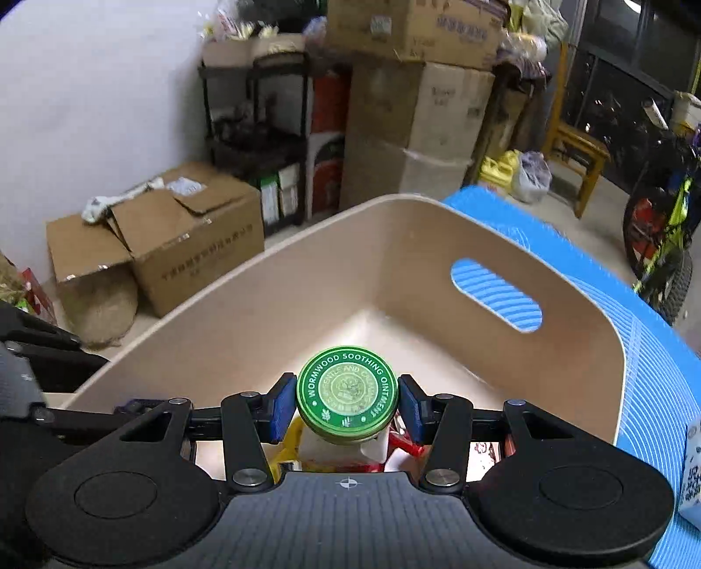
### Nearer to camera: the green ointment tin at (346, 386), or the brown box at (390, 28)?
The green ointment tin.

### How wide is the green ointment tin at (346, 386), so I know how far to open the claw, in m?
0.039 m.

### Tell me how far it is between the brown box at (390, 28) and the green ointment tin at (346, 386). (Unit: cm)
74.9 cm.

